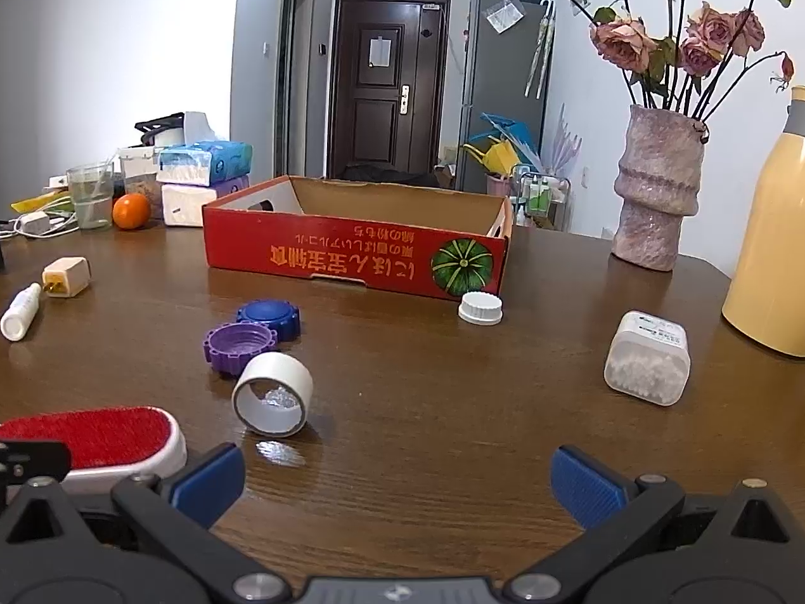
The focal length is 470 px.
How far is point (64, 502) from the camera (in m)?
0.07
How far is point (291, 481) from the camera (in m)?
0.24
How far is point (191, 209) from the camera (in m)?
0.65
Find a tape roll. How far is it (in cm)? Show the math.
Location: (272, 370)
Endpoints: (262, 434), (282, 353)
Size in the image = sqrt((282 - 262)**2 + (434 - 353)**2) = 83 px
Physical size ~ 5.0 cm
Distance = focal length * physical size / size in the image = 470 * 5.0 / 83 = 28.3 cm
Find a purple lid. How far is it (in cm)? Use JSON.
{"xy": [234, 344], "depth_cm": 33.5}
